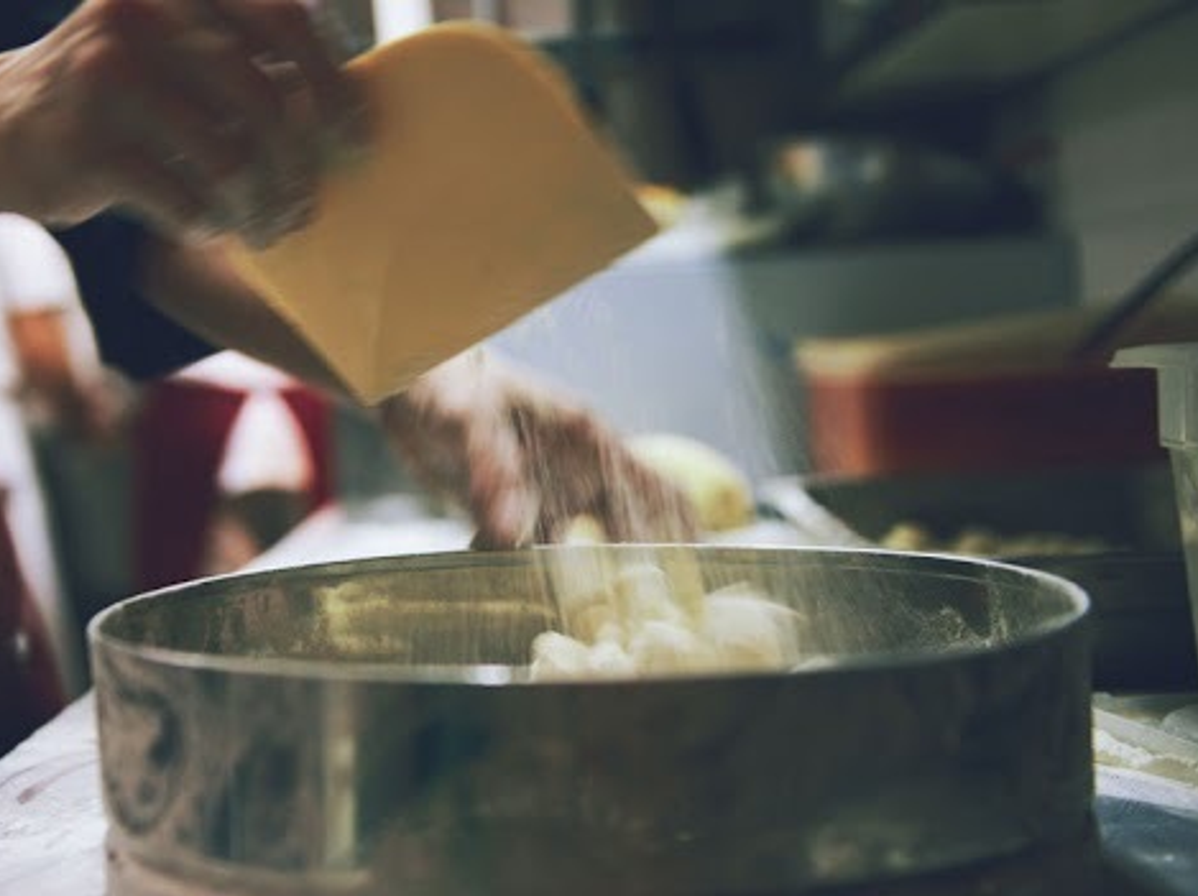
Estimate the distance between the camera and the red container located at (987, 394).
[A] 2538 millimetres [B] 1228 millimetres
[B]
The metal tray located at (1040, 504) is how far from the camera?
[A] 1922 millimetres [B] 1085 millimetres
[B]
